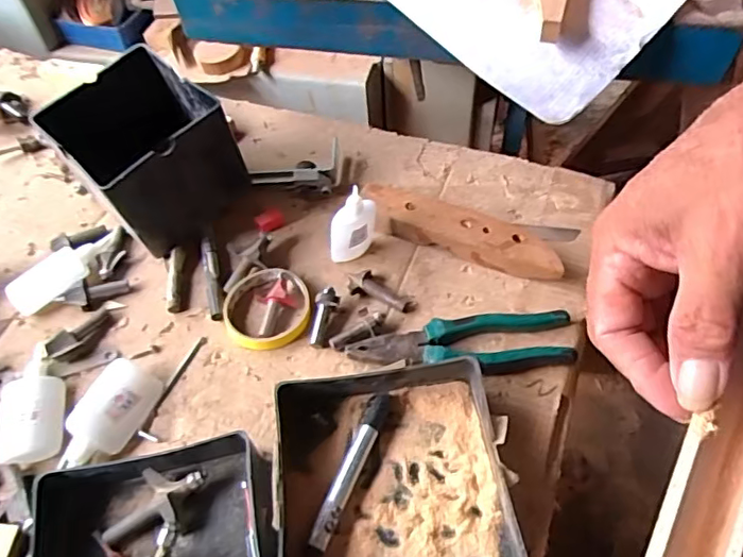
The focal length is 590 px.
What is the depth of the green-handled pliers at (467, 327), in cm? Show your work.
Edge pixels: (349, 357), (574, 348)
Physical size across the view ≈ 20.2 cm
Size in the image = √((574 − 349)² + (357 − 348)²) = 225 px
Distance = focal length × physical size ÷ size in the image = 590 × 20.2 ÷ 225 = 53.0 cm
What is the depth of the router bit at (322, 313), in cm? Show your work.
Edge pixels: (329, 286), (320, 347)
Physical size across the view ≈ 5.8 cm
Size in the image = √((329 − 320)² + (347 − 286)²) = 62 px
Distance = focal length × physical size ÷ size in the image = 590 × 5.8 ÷ 62 = 55.2 cm
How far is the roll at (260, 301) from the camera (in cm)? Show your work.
Edge pixels: (223, 309), (312, 309)
Physical size across the view ≈ 8.6 cm
Size in the image = 312 − 223 = 89 px
Distance = focal length × physical size ÷ size in the image = 590 × 8.6 ÷ 89 = 57.0 cm
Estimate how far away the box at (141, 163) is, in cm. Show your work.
Edge pixels: (73, 88), (201, 233)
Physical size across the view ≈ 19.8 cm
Size in the image = √((201 − 73)² + (233 − 88)²) = 193 px
Distance = focal length × physical size ÷ size in the image = 590 × 19.8 ÷ 193 = 60.5 cm
